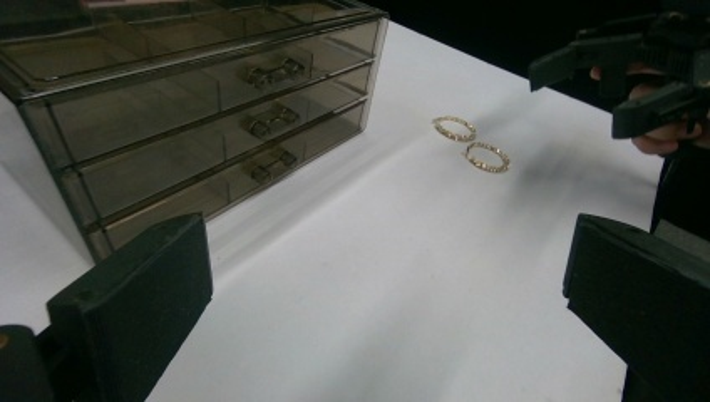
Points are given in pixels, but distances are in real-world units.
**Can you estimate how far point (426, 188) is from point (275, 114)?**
roughly 13.6 cm

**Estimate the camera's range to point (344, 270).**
22.6 cm, roughly.

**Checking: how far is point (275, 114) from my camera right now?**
It's 23.5 cm away.

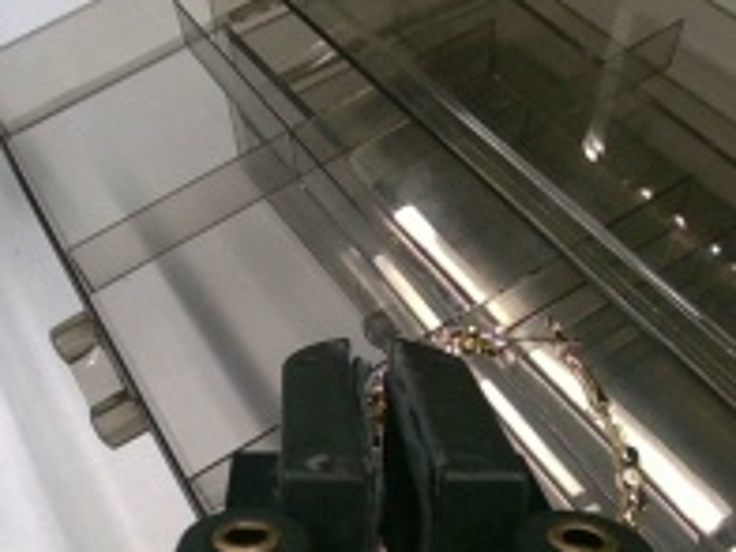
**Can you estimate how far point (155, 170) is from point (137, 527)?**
roughly 15.4 cm

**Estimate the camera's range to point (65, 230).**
31.6 cm, roughly.

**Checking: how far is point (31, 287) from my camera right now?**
It's 29.9 cm away.

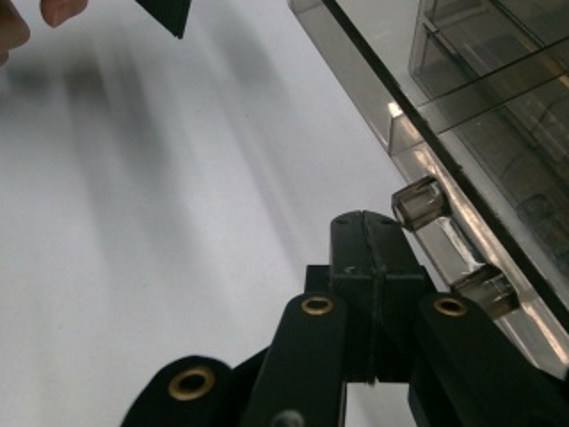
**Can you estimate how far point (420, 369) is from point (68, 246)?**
roughly 19.0 cm

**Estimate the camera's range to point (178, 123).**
22.8 cm, roughly.

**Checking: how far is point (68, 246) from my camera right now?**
It's 20.4 cm away.

